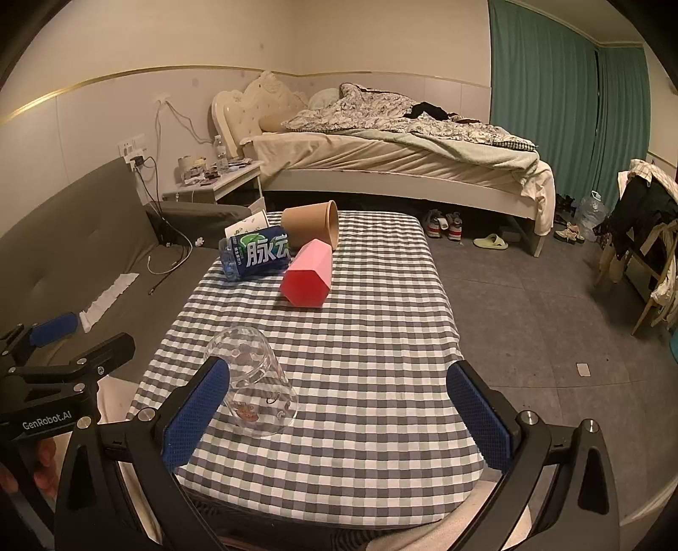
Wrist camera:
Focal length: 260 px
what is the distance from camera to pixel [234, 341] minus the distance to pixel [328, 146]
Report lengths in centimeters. -113.1 centimeters.
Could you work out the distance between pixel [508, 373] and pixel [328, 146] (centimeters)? 141.5 centimeters.
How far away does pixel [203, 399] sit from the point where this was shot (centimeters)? 8.3 centimeters.
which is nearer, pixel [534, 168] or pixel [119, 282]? Pixel [119, 282].
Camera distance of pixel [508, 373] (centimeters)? 77.7 centimeters.
